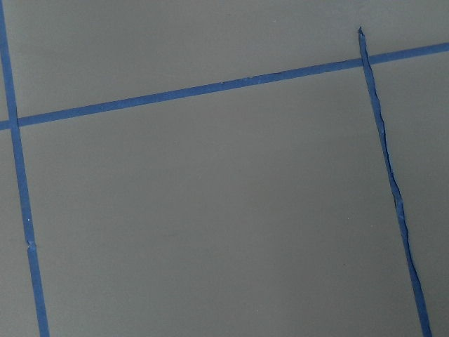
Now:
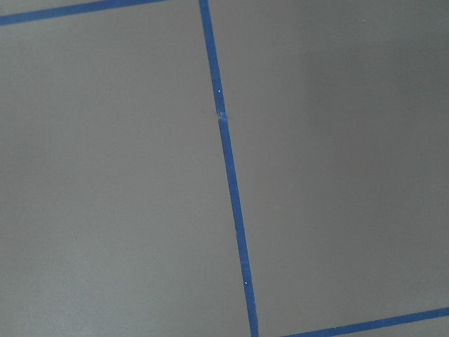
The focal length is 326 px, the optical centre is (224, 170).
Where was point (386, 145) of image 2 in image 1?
[202, 270]
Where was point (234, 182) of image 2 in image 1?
[43, 314]
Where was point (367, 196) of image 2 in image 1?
[185, 325]
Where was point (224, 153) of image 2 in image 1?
[33, 283]
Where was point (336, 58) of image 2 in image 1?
[147, 183]
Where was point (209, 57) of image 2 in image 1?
[19, 187]
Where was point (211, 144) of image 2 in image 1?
[20, 274]
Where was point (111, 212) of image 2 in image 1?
out of view
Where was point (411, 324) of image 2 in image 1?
out of view
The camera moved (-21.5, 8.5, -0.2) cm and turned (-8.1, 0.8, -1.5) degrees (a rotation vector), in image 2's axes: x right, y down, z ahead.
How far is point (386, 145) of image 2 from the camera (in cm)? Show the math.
Match in image 1: (202, 270)
Lens distortion: small
With the camera's turn undone = (202, 270) rotated by (8.1, -0.8, 1.5) degrees = (196, 221)
Shift in x = 196 − 386 = -190 px
Pixels from centre = 196 − 224 = -28 px
Depth = (focal length × move right − pixels from centre × move ahead) / shift = (326 × (-21.5) − (-28) × (-0.2)) / (-190) = (-7009 − 5.6) / (-190) = -7014.6 / (-190) = 36.9 cm
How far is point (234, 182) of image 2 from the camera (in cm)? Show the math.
Match in image 1: (43, 314)
Lens distortion: small
With the camera's turn undone = (43, 314) rotated by (8.1, -0.8, 1.5) degrees = (43, 258)
Shift in x = 43 − 234 = -191 px
Pixels from centre = 43 − 224 = -181 px
Depth = (focal length × move right − pixels from centre × move ahead) / shift = (326 × (-21.5) − (-181) × (-0.2)) / (-191) = (-7009 − 36.2) / (-191) = -7045.2 / (-191) = 36.9 cm
